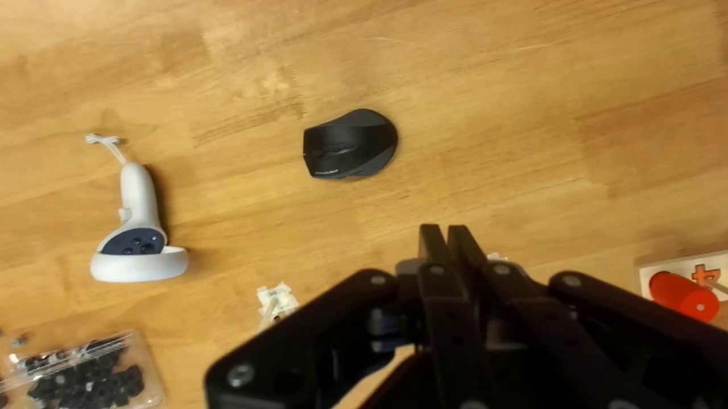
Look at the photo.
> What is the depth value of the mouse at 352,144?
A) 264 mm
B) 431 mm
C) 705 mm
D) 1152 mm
B)
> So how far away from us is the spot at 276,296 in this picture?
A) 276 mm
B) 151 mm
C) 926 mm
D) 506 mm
D)
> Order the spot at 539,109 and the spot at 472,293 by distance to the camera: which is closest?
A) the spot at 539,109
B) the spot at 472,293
B)
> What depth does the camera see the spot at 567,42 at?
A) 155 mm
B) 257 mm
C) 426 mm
C)
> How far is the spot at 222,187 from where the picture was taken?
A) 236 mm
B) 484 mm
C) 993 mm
B)
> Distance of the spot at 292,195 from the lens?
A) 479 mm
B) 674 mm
A)
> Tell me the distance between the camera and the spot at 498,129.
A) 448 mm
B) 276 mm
A)
